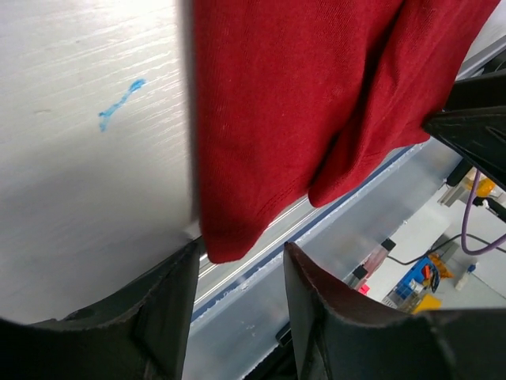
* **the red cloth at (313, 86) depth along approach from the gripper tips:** 2.9 centimeters
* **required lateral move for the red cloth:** Right
